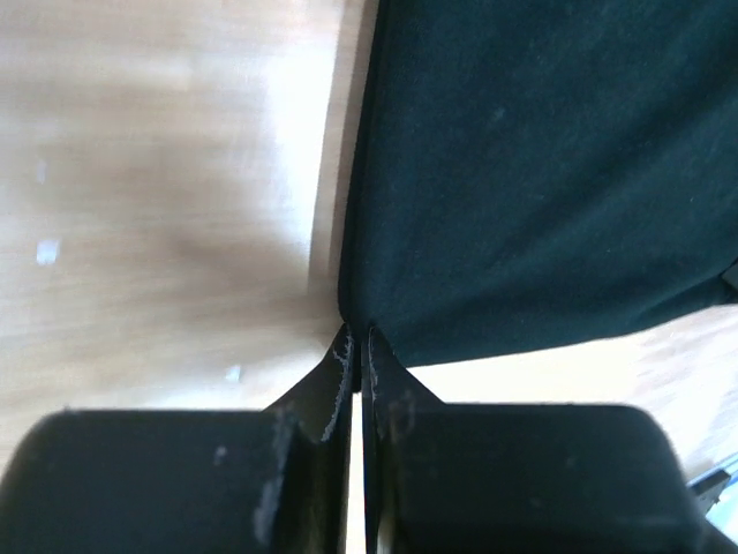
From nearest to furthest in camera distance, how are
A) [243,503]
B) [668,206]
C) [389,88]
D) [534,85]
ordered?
[243,503] < [389,88] < [534,85] < [668,206]

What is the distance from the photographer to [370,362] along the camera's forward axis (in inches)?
4.24

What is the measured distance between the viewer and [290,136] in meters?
0.113

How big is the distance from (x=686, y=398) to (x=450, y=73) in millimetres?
346

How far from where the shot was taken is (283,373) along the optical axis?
14.6cm

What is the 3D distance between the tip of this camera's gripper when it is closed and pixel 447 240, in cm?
4.2

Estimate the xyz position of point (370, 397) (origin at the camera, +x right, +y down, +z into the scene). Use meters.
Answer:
(0.000, 0.023, 0.089)

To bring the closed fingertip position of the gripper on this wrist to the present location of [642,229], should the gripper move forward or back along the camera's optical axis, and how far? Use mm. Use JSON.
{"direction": "forward", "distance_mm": 53}

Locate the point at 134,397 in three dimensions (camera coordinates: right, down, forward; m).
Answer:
(-0.066, 0.033, 0.126)

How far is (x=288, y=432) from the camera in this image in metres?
0.034

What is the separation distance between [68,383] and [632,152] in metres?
0.202

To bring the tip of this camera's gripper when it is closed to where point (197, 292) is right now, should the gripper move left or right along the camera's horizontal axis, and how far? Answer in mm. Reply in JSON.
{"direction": "left", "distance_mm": 42}

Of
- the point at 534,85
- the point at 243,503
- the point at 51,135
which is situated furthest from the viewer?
the point at 534,85

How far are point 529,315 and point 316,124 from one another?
12.4cm

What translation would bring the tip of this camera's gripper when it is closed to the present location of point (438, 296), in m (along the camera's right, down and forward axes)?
(0.027, -0.012, 0.010)

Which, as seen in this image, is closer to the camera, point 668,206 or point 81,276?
point 81,276

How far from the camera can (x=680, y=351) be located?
0.970 feet

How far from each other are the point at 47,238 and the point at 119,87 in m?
0.036

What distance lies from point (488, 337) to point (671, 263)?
0.117 metres

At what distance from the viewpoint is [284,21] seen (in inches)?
3.95

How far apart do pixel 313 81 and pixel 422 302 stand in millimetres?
81

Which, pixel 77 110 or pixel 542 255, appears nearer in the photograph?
pixel 77 110

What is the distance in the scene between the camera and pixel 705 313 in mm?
284

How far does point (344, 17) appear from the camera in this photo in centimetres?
10.6

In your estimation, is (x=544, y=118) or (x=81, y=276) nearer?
(x=81, y=276)

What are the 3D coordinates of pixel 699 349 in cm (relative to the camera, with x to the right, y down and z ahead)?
(22.7, 4.8, 30.9)

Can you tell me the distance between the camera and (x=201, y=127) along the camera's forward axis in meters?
0.102
